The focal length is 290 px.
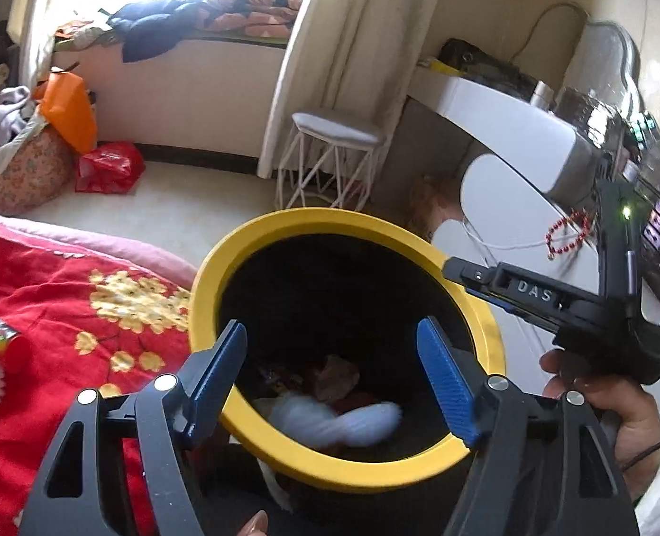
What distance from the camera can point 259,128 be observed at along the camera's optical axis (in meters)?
1.21

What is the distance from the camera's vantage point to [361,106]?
1.08m

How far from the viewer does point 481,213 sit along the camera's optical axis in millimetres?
586

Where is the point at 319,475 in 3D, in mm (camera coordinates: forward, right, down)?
(126, -5, 110)

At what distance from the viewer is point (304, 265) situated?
0.32 m

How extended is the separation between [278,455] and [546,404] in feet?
0.42

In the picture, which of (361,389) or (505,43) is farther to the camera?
(505,43)

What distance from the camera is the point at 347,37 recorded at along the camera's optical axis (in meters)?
0.86

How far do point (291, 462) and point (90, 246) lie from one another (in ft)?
0.84

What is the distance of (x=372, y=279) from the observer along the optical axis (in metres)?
0.34

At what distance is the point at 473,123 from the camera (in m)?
0.62

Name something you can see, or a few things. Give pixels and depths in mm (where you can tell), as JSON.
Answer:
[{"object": "red blanket", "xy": [68, 293]}, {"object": "yellow-rimmed bin", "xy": [281, 459], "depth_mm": 128}, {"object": "white foam net", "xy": [332, 421]}]

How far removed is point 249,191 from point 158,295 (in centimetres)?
113.8

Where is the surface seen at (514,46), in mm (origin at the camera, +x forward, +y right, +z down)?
(812, 831, -971)

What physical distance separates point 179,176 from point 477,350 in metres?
1.39

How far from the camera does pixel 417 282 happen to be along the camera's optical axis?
1.045 ft

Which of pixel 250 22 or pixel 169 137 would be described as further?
pixel 169 137

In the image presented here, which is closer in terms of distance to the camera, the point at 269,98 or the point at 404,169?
the point at 269,98
